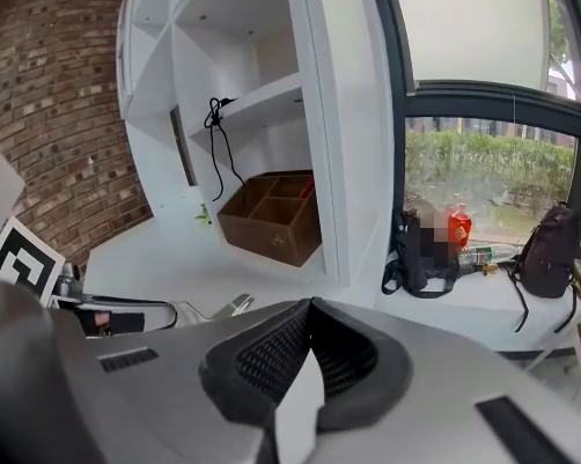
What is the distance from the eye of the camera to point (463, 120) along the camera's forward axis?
38.8 centimetres

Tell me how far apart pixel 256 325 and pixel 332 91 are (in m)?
0.18

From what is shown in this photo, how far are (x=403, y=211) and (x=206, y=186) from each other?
0.70 metres

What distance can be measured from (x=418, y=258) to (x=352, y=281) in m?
0.52

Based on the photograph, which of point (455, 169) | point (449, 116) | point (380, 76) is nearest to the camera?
point (380, 76)

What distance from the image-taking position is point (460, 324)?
1.294 feet

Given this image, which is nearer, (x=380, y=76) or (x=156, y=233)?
(x=380, y=76)

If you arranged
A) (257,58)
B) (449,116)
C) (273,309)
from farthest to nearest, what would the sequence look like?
1. (449,116)
2. (257,58)
3. (273,309)

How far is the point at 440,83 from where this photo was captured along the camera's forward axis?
341mm

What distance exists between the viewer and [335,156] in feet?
0.49

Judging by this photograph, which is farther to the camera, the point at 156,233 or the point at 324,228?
the point at 156,233

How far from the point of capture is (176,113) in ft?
2.46

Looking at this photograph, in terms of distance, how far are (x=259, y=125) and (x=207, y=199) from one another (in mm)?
200

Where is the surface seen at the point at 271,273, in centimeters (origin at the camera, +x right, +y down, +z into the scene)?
(-3.1, 6.6, 27.7)

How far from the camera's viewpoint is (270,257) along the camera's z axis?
29.9 cm

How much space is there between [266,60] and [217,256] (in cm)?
51.8

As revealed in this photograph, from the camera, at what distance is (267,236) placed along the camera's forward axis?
271 mm

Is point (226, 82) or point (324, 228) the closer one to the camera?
point (324, 228)

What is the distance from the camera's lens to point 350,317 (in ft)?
0.27

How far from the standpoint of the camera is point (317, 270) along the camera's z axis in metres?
0.25

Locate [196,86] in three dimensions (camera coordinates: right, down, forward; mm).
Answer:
(-191, -270, 253)

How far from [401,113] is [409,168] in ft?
0.80

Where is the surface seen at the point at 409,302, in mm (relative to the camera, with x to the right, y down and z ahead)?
(422, 270, 535)
